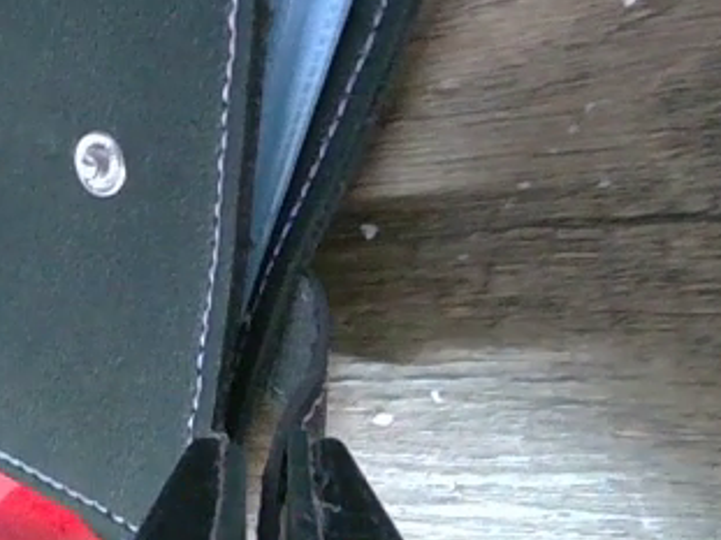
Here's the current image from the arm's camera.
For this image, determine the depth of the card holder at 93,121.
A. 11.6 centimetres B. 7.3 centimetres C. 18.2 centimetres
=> A
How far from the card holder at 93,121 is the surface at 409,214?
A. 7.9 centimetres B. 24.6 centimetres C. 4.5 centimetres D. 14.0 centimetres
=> C
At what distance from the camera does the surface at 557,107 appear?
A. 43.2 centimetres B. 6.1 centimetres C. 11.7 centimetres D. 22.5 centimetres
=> C
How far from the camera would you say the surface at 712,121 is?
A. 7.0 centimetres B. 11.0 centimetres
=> B
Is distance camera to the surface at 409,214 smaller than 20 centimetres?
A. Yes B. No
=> A
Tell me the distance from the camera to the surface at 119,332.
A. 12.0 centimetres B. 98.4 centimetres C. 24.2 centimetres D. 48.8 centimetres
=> A
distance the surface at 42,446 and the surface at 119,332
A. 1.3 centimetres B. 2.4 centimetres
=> B
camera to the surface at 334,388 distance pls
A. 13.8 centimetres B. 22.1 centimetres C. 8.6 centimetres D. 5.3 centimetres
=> A
